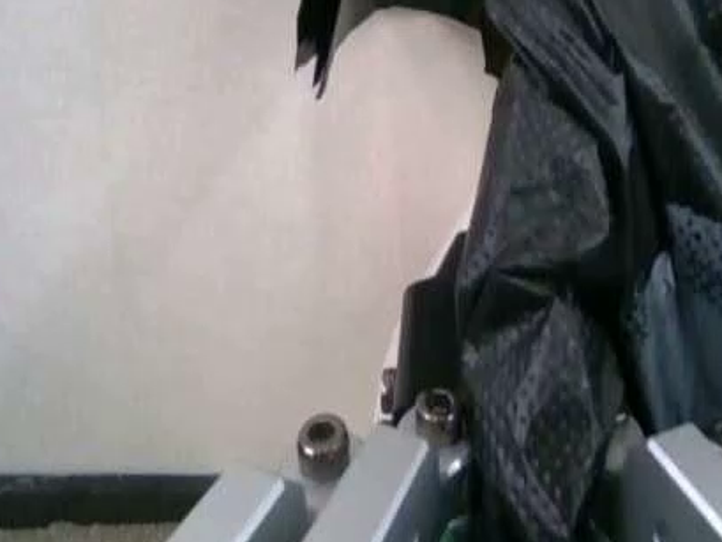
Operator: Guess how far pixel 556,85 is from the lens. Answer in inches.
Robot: 4.0 in
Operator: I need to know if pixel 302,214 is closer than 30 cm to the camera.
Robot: No
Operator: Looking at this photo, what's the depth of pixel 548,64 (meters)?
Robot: 0.102 m
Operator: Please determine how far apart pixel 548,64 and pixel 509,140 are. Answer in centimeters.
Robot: 1.3 cm
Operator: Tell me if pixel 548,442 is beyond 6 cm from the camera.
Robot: Yes
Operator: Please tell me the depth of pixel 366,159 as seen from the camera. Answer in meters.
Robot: 0.383 m
